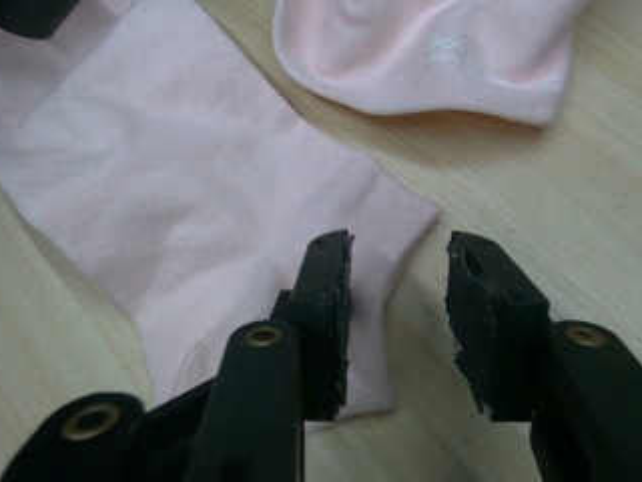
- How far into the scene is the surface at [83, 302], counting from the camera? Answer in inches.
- 5.5 in
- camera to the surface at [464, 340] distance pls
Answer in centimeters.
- 8.5 cm
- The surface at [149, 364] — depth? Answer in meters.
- 0.128 m
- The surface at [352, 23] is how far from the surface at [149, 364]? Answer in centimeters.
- 11.9 cm
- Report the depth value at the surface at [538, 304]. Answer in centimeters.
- 6.9 cm
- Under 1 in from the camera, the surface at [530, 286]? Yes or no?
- no
